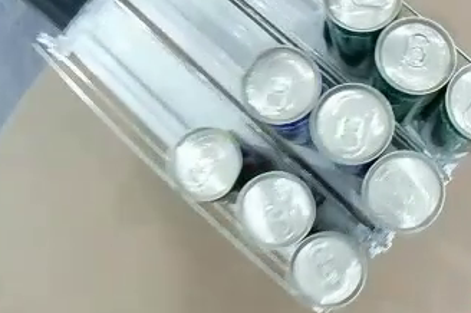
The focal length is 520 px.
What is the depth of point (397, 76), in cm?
31.8
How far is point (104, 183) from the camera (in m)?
0.49
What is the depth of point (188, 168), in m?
0.35
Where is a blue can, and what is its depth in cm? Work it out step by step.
Location: (282, 83)
Opposite edges: (272, 128), (290, 48)
Apparent span = sqrt((290 - 272)^2 + (128 - 48)^2) = 82 px
Physical span: about 5.4 cm
Distance = focal length * physical span / apparent span = 520 * 5.4 / 82 = 34.2 cm
